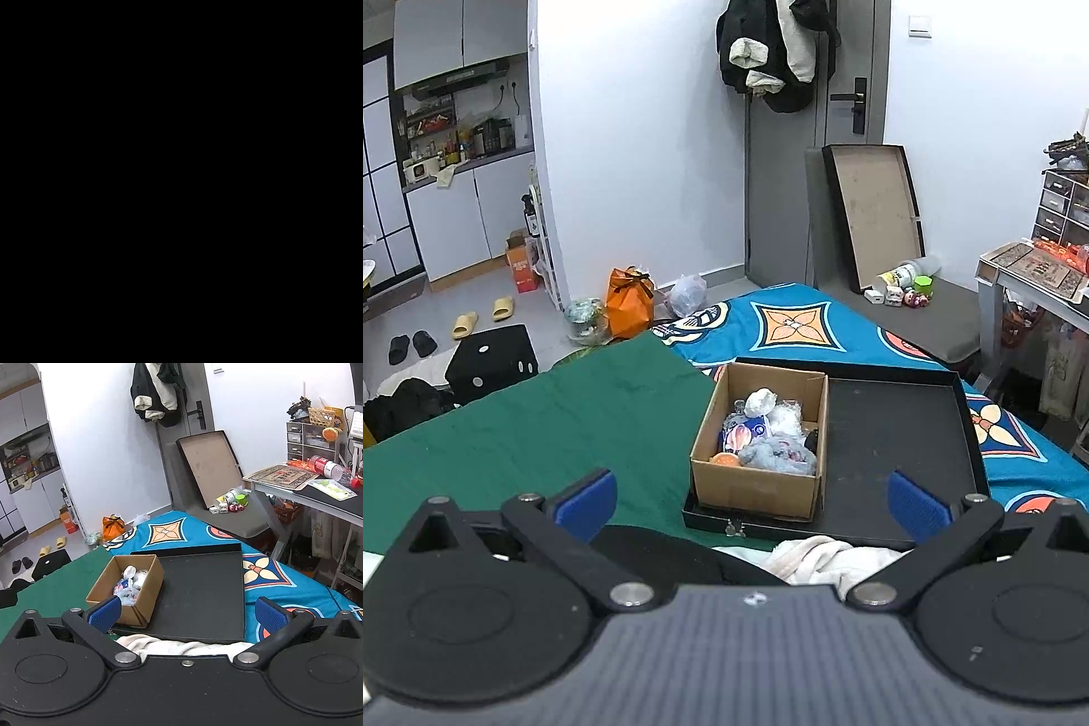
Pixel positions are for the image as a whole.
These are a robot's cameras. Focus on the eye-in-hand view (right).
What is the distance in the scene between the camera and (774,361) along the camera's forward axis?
0.734m

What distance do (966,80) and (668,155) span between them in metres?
1.191

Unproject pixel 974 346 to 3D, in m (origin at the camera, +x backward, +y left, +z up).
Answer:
(-0.840, -0.574, 0.040)

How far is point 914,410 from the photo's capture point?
64.0 cm

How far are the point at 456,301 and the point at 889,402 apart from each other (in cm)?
240.7

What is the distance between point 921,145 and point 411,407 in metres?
1.810

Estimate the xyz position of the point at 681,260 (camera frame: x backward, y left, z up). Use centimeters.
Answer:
(-188.2, 20.9, 47.7)

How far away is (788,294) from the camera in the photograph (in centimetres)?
98.1

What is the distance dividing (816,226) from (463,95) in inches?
108.72

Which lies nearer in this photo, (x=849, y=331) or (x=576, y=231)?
(x=849, y=331)

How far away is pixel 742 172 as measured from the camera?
181.6 centimetres

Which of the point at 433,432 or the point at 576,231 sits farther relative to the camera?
the point at 576,231

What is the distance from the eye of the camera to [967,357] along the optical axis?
2.670ft

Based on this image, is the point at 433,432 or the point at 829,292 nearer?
the point at 433,432

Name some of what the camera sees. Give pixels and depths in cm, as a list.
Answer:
- black cube (494,363): 120.2 cm
- shallow black tray (899,430): 60.8 cm
- green cloth (536,425): 66.9 cm
- box lid (876,210): 108.1 cm
- orange bag (630,301): 159.5 cm
- small cardboard box (756,486): 45.8 cm

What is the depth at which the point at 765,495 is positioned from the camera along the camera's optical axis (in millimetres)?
465

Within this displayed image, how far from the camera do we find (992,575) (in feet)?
0.172

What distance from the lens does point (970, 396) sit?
2.141ft
